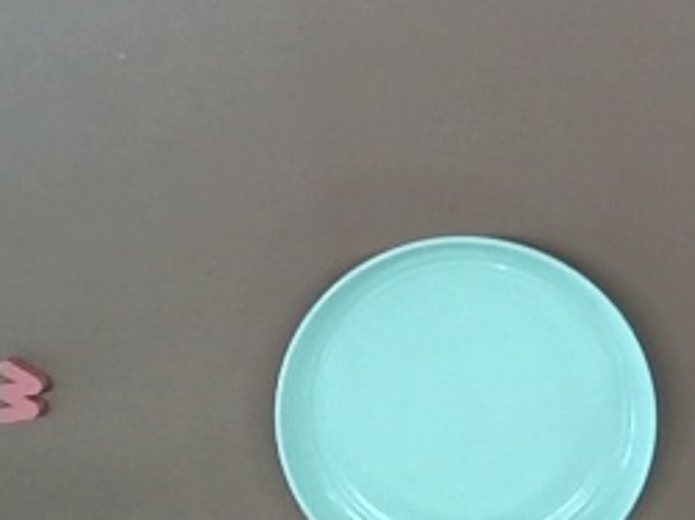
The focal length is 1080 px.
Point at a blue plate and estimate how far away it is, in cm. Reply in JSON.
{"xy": [465, 393], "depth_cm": 57.4}
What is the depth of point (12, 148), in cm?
56.5
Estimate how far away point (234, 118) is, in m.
0.559
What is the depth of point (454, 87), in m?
0.553
